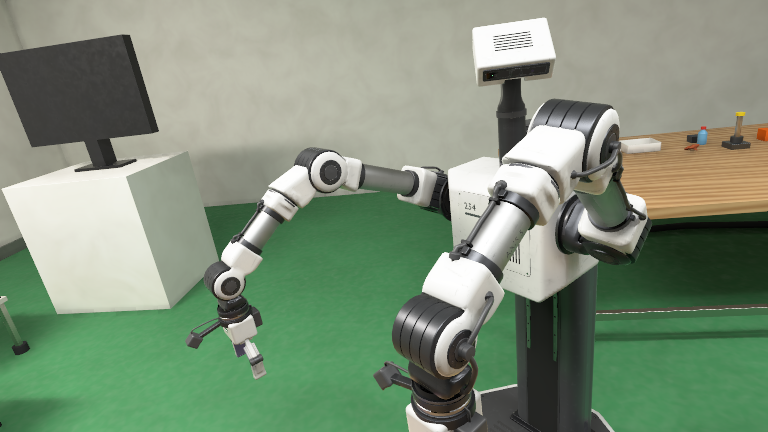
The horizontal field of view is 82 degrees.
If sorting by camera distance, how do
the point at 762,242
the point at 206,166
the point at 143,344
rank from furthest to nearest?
the point at 206,166
the point at 762,242
the point at 143,344

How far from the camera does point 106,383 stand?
92.32 inches

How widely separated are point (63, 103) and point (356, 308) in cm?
239.0

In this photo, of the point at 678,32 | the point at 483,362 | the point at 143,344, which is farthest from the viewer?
the point at 678,32

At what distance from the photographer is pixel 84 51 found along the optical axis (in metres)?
2.80

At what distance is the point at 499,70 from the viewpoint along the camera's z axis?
86.4 centimetres

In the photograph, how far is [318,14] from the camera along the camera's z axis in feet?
14.40

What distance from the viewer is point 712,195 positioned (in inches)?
70.15

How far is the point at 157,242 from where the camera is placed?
2.94 meters

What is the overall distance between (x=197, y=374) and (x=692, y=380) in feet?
7.68

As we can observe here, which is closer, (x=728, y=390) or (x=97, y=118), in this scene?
(x=728, y=390)

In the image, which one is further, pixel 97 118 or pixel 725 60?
pixel 725 60

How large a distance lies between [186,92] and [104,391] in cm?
349.4

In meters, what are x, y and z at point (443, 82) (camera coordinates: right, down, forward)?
(0.607, -1.362, 4.481)

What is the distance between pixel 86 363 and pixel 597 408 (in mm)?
2700

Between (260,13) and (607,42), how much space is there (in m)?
3.41

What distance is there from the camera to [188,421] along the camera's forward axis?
200.8 cm

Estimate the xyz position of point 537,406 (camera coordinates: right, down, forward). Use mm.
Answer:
(479, 595, 1371)

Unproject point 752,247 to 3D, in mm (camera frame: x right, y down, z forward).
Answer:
(2363, 202, 2816)

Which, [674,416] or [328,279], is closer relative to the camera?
[674,416]

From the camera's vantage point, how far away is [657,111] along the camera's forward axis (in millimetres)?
4341

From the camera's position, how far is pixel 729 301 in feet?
7.64

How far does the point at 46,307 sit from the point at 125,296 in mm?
798
